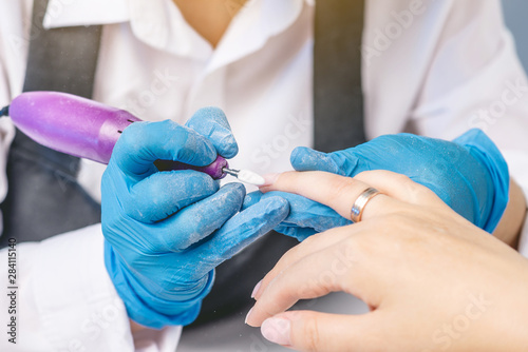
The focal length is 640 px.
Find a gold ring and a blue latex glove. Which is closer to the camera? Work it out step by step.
Gold ring: at (362, 203), depth ~ 34.2 cm
Blue latex glove: at (415, 159), depth ~ 39.9 cm
Comparison: 34.2 < 39.9
Closer: gold ring
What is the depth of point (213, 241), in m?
0.367
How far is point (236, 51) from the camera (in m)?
0.498
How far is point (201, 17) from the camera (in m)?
0.505
